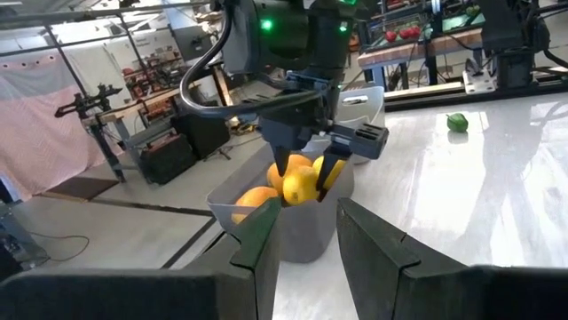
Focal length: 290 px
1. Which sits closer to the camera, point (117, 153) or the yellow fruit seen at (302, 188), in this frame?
The yellow fruit seen at (302, 188).
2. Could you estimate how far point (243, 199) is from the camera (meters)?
About 0.365 m.
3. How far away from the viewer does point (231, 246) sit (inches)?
About 2.7 in.
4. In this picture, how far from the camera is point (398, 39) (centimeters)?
About 170.8 cm.
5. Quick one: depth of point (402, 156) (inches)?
About 18.5 in.
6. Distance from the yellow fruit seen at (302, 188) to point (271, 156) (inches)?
About 4.5 in.
